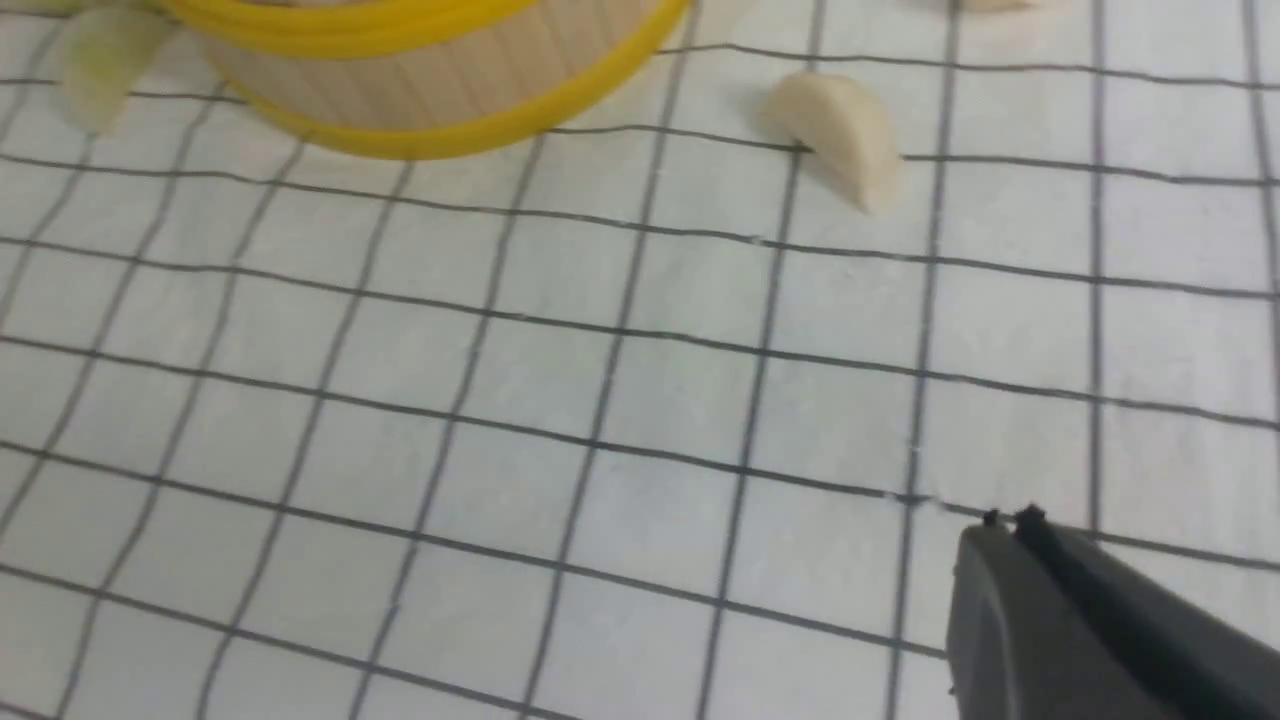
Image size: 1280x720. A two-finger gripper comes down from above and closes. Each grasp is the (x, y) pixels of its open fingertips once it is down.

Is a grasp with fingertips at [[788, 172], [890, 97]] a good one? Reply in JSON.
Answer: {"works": true}

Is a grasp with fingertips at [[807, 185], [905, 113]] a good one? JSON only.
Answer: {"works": true}

